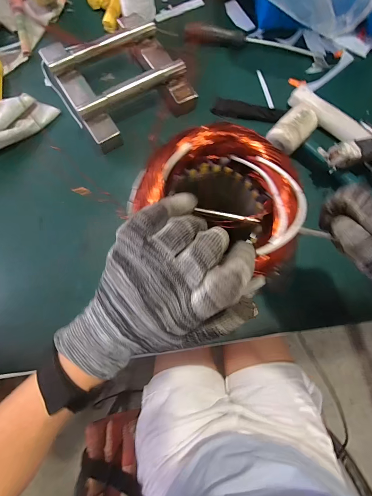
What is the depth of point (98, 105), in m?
0.376
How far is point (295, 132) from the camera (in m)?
0.357
